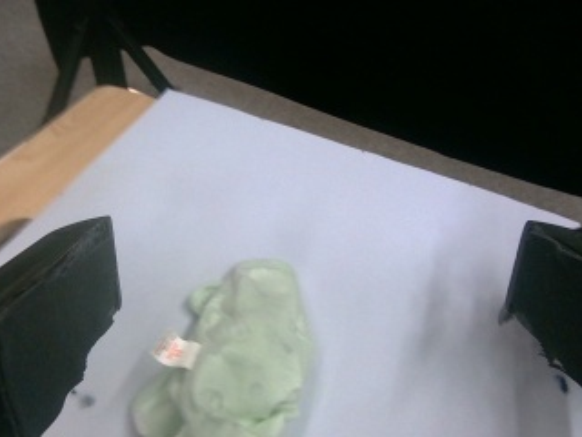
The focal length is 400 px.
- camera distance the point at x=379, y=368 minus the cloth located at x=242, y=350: 65 millimeters.
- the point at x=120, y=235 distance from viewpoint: 343 millimeters.
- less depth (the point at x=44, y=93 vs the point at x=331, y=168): The point at x=331, y=168.
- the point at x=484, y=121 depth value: 1073 millimeters.
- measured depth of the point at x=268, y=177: 417 millimeters.
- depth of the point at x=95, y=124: 458 millimeters.
